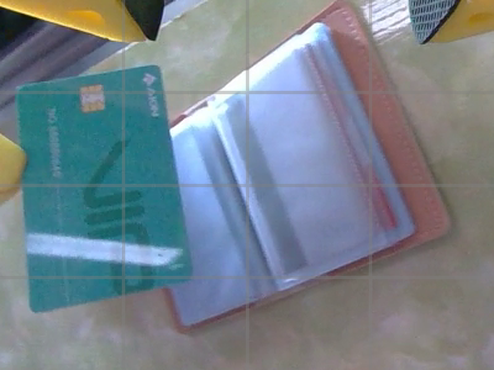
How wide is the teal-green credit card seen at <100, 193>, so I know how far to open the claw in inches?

2.1 inches

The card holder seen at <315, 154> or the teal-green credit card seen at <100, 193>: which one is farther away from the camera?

the card holder

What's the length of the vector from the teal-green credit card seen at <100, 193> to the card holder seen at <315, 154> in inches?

3.4 inches

